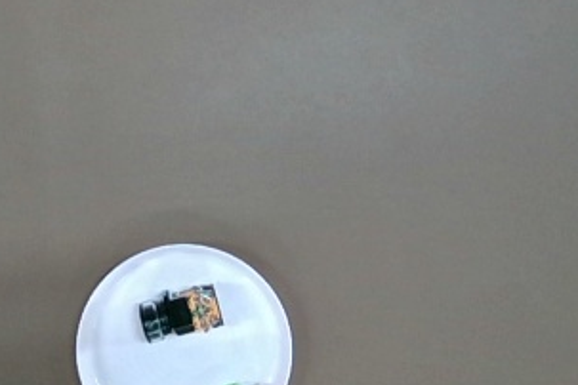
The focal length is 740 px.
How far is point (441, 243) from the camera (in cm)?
63.9
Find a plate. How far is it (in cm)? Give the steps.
Location: (138, 384)
Edge pixels: (77, 350), (290, 350)
Size in pixels = 290 - 77 = 213 px
True size ≈ 18.4 cm
Distance from the camera = focal length · true size / size in pixels = 740 · 18.4 / 213 = 63.9 cm
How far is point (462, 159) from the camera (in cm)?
63.7
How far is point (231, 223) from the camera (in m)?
0.642
